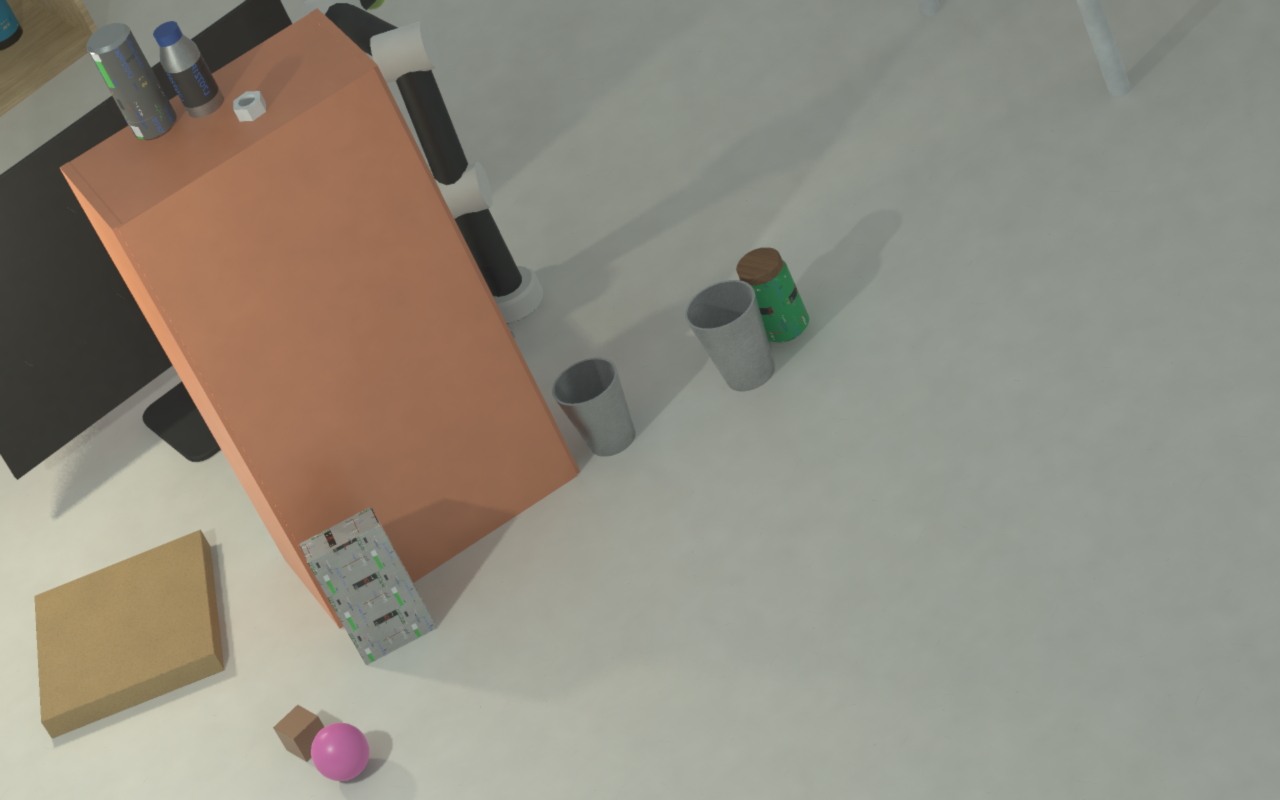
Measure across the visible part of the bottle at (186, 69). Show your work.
Physical size ≈ 11.8 cm
Edges: (162, 24), (210, 113)
Size in pixels = √((210 - 162)² + (113 - 24)²) = 101 px
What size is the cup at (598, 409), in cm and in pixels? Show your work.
Physical size ≈ 12.1 cm
Edges: (575, 363), (619, 452)
Size in pixels = √((619 - 575)² + (452 - 363)²) = 99 px
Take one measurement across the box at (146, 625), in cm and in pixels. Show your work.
Physical size ≈ 23.6 cm
Edges: (38, 668), (215, 598)
Size in pixels = √((215 - 38)² + (668 - 598)²) = 190 px
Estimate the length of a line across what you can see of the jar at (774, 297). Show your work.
Physical size ≈ 12.2 cm
Edges: (752, 250), (794, 338)
Size in pixels = √((794 - 752)² + (338 - 250)²) = 98 px
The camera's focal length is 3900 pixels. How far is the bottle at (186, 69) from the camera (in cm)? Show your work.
Distance = focal length × physical size / size in pixels = 3900 × 11.8 / 101 = 455.6 cm
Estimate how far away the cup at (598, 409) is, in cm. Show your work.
Distance = focal length × physical size / size in pixels = 3900 × 12.1 / 99 = 476.7 cm
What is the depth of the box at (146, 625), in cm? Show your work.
Distance = focal length × physical size / size in pixels = 3900 × 23.6 / 190 = 484.4 cm
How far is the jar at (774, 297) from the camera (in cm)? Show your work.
Distance = focal length × physical size / size in pixels = 3900 × 12.2 / 98 = 485.5 cm
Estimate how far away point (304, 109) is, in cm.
434.1
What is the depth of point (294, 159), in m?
4.358
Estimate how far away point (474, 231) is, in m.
4.941
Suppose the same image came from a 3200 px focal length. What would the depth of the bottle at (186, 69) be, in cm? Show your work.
Distance = focal length × physical size / size in pixels = 3200 × 11.8 / 101 = 373.9 cm
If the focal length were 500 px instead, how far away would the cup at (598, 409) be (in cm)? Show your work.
Distance = focal length × physical size / size in pixels = 500 × 12.1 / 99 = 61.1 cm
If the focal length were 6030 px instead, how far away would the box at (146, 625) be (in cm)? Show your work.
Distance = focal length × physical size / size in pixels = 6030 × 23.6 / 190 = 749.0 cm
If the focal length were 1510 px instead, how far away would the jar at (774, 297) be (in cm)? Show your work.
Distance = focal length × physical size / size in pixels = 1510 × 12.2 / 98 = 188.0 cm
